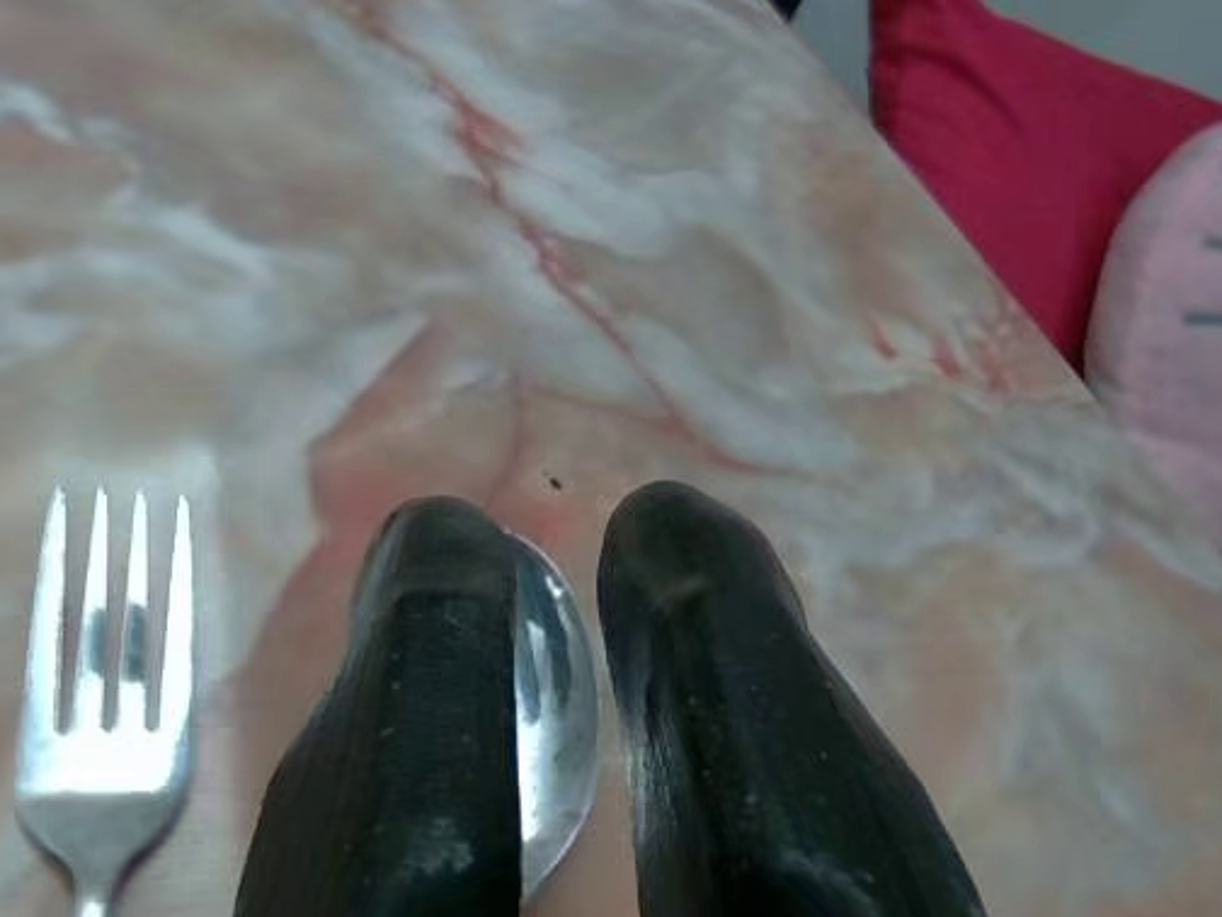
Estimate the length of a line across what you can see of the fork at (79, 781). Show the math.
Actual span ≈ 2.3 cm
Endpoints: (18, 777), (185, 790)
Apparent span = sqrt((185 - 18)^2 + (790 - 777)^2) = 168 px
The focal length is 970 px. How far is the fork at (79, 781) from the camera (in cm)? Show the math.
Depth = focal length * actual span / apparent span = 970 * 2.3 / 168 = 13.3 cm
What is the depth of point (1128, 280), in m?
0.718
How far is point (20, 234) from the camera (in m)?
0.208
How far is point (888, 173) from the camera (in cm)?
37.9
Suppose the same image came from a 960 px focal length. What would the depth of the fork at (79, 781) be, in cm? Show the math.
Depth = focal length * actual span / apparent span = 960 * 2.3 / 168 = 13.1 cm
